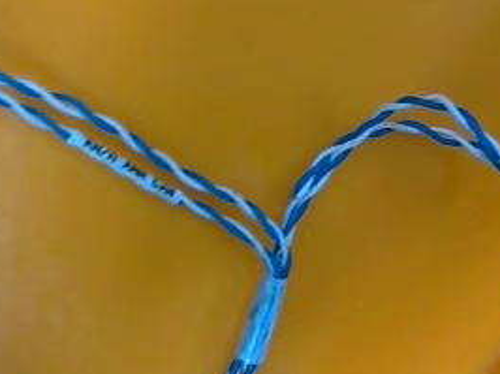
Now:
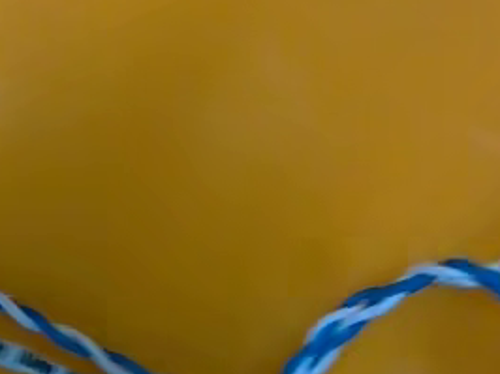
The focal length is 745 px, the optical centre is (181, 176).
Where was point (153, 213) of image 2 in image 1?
[222, 71]
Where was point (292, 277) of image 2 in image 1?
[306, 124]
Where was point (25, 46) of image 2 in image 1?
out of view
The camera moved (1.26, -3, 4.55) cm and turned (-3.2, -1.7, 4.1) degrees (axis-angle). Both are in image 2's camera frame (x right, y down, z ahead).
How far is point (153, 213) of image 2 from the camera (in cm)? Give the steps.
In image 1: (222, 71)
Lens distortion: small
With the camera's turn undone = (222, 71) rotated by (3.2, 1.7, -4.1) degrees = (235, 24)
Shift in y = 24 − 213 = -189 px
Pixels from centre = 24 − 176 = -152 px
Depth = (focal length × move down − pixels from centre × move ahead) ÷ shift = (745 × (-3) − (-152) × 4.55) ÷ (-189) = (-2235 − (-691.6)) ÷ (-189) = -1543.4 ÷ (-189) = 8.2 cm
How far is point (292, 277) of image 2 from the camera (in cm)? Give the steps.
In image 1: (306, 124)
Lens distortion: small
With the camera's turn undone = (306, 124) rotated by (3.2, 1.7, -4.1) degrees = (324, 72)
Shift in y = 72 − 277 = -205 px
Pixels from centre = 72 − 176 = -104 px
Depth = (focal length × move down − pixels from centre × move ahead) ÷ shift = (745 × (-3) − (-104) × 4.55) ÷ (-205) = (-2235 − (-473.2)) ÷ (-205) = -1761.8 ÷ (-205) = 8.6 cm
